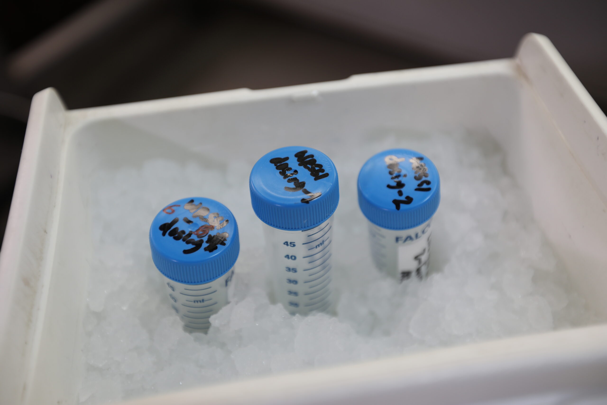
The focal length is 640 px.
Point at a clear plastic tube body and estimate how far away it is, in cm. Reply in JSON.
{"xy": [301, 266], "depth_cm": 26.8}
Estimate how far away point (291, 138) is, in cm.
33.0
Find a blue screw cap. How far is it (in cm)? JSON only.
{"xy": [294, 188], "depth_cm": 24.4}
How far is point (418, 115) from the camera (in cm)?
33.1
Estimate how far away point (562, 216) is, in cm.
28.2
